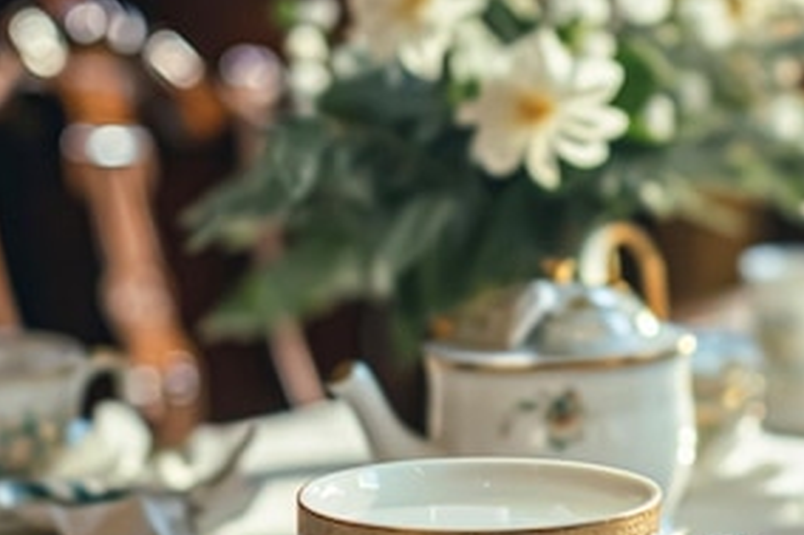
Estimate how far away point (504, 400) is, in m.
1.019
